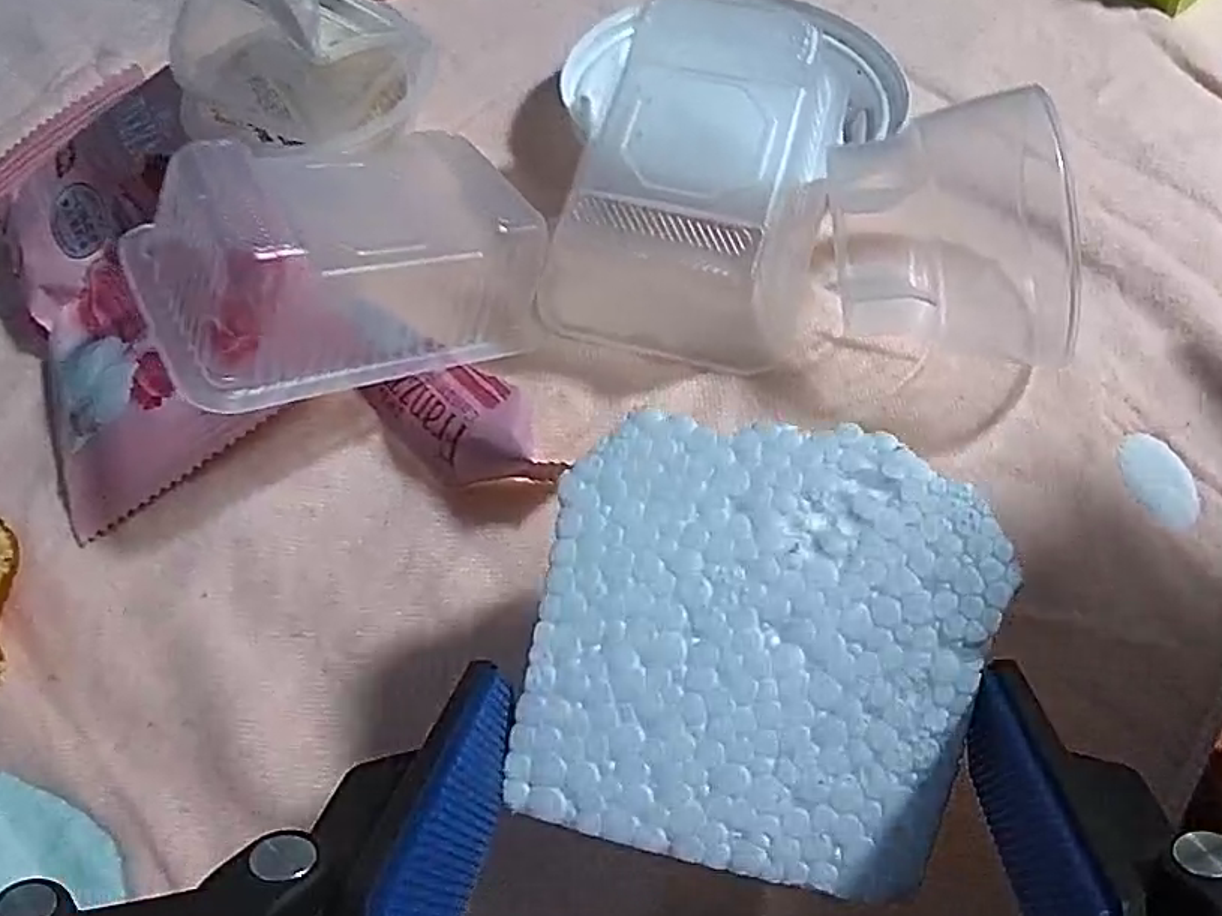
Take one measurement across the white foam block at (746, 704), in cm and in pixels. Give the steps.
Actual span ≈ 6.0 cm
Edges: (707, 863), (814, 434)
Apparent span = √((814 − 707)² + (863 − 434)²) = 442 px
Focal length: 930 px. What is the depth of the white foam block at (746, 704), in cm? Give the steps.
Distance from the camera = focal length × actual span ÷ apparent span = 930 × 6.0 ÷ 442 = 12.6 cm
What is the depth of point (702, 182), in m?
0.190
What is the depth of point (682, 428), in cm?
13.1
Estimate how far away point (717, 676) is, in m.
0.116
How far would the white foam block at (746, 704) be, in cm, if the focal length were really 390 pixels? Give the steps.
Distance from the camera = focal length × actual span ÷ apparent span = 390 × 6.0 ÷ 442 = 5.3 cm
